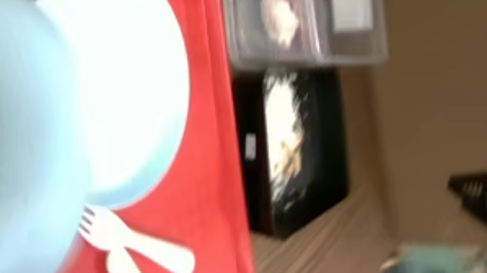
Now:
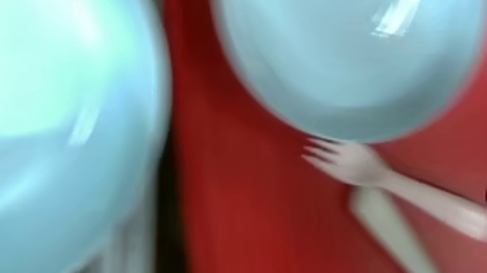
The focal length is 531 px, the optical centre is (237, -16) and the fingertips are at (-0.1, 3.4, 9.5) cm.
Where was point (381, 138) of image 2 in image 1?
[124, 204]
